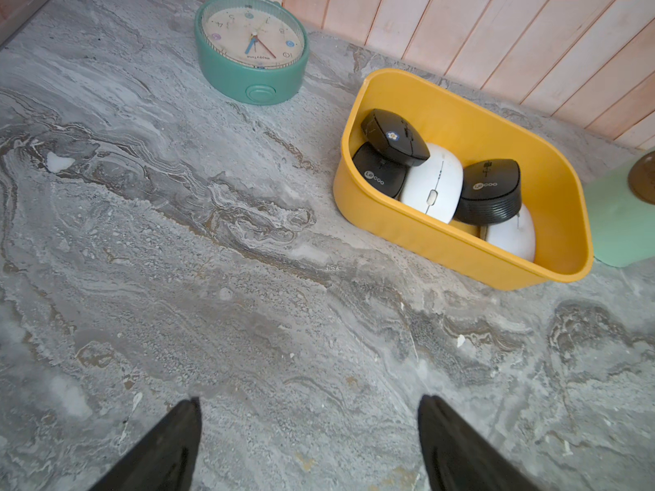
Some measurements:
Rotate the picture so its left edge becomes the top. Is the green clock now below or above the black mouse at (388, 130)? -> above
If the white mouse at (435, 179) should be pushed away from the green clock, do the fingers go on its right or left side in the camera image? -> left
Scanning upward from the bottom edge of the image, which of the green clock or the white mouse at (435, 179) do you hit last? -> the green clock
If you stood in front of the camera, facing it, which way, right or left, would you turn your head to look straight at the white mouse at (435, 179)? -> left
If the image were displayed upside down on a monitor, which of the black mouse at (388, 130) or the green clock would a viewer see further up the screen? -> the black mouse
